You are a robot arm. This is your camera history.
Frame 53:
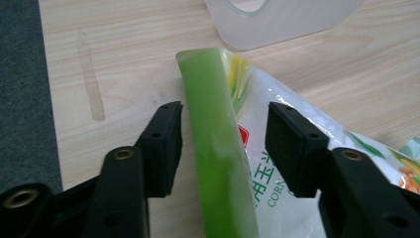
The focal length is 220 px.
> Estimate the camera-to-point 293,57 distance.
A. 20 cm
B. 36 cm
A
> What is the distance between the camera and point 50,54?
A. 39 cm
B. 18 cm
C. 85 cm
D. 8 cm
B
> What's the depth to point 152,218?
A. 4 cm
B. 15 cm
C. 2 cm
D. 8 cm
B
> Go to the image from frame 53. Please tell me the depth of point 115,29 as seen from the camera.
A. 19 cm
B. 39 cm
A
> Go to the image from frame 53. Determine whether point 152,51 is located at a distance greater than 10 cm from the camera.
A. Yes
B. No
A
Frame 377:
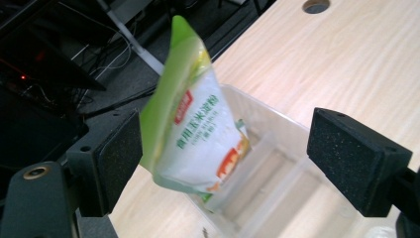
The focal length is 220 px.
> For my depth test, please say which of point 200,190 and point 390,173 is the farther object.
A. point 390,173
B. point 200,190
B
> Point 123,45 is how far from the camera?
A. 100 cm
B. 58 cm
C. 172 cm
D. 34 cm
C
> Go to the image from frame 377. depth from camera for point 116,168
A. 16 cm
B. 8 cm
B
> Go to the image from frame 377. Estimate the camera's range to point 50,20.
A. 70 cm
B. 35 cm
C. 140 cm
C
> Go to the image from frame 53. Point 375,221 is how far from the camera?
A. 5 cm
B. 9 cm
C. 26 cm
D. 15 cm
A
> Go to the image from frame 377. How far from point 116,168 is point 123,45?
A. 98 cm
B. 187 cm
B
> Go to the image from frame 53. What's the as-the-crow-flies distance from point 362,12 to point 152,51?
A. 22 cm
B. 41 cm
A
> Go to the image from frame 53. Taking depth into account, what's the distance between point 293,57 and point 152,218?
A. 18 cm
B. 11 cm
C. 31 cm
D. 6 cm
A
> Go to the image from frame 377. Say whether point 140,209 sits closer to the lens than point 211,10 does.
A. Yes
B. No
A
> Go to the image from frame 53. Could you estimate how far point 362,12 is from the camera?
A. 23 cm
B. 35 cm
A
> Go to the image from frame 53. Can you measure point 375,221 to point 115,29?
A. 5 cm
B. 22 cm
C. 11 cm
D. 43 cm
B
